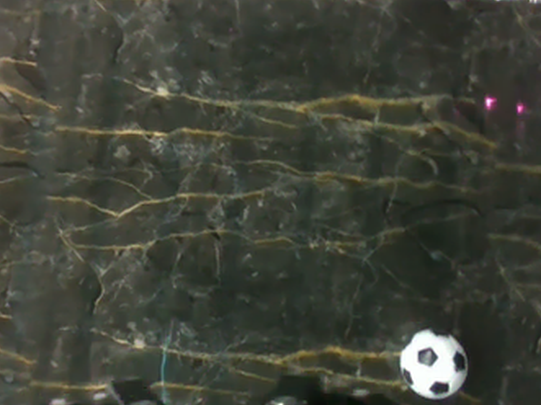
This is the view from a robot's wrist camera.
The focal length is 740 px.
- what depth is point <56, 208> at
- Roughly 0.423 metres
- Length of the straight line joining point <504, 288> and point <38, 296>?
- Roughly 0.271 metres
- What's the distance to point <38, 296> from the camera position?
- Roughly 0.421 metres
